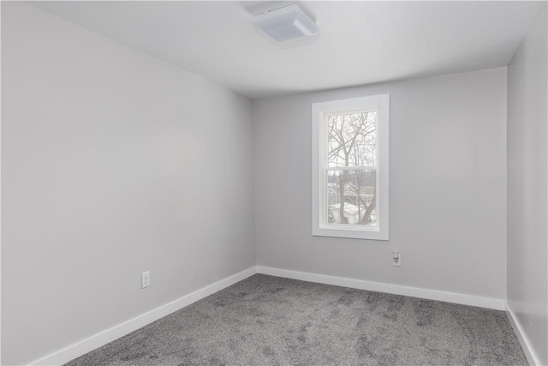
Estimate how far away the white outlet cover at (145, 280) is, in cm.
296.3
